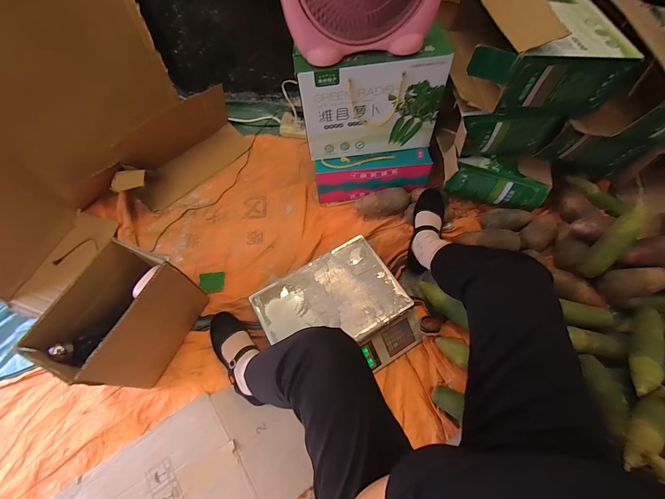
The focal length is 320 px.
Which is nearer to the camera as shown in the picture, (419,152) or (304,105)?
(304,105)

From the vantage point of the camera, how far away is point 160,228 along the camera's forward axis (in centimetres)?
102.0

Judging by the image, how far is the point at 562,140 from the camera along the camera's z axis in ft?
2.761

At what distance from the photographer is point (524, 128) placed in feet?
2.674

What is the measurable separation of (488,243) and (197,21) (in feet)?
3.637

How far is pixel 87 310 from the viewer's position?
701 mm

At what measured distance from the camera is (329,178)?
945 millimetres

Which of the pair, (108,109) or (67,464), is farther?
(108,109)

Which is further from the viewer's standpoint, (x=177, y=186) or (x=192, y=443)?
(x=177, y=186)

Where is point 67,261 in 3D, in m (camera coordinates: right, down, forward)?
(-0.819, 0.037, 0.988)

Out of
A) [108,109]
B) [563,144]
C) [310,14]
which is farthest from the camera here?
[108,109]

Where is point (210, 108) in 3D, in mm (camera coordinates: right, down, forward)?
(-418, -484, 1091)

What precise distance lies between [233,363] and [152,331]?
0.195m

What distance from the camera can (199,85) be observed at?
119.1 centimetres

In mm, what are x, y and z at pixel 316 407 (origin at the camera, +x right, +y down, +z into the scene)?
(-21, 197, 398)

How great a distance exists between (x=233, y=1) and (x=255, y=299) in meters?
0.879

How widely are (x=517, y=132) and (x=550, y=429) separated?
0.708 metres

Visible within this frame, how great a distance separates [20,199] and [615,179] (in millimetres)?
1709

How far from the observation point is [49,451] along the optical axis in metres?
0.740

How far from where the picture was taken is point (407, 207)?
0.957 m

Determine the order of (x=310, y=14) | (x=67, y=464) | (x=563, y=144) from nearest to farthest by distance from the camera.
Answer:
1. (x=310, y=14)
2. (x=67, y=464)
3. (x=563, y=144)

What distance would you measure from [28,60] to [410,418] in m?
1.286

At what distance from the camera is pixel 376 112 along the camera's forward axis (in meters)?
0.819
